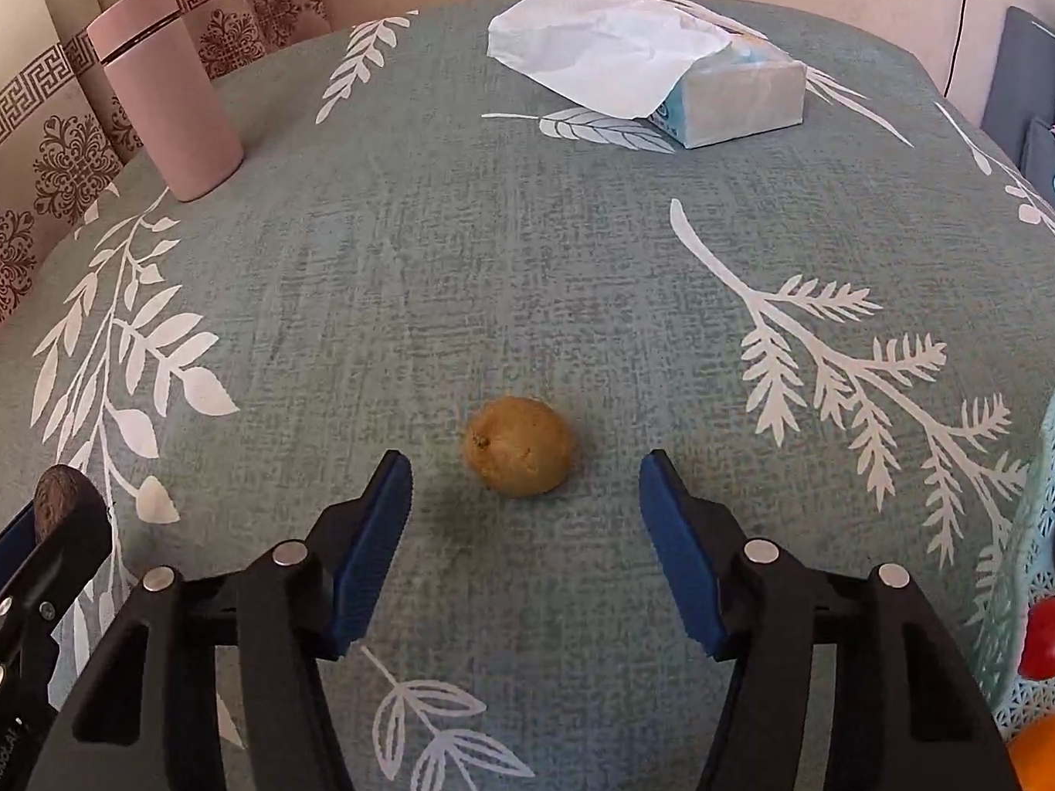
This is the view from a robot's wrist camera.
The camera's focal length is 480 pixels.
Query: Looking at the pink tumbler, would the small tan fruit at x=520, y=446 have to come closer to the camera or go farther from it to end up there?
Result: farther
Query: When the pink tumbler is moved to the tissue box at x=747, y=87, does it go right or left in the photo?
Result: right
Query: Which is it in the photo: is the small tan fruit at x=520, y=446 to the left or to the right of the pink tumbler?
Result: right
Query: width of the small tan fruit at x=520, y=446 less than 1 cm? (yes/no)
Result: no
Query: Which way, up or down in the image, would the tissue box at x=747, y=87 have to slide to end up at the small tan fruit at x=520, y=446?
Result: down
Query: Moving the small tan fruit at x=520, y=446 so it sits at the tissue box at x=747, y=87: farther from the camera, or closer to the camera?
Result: farther
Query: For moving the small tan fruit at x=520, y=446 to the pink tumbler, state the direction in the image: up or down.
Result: up
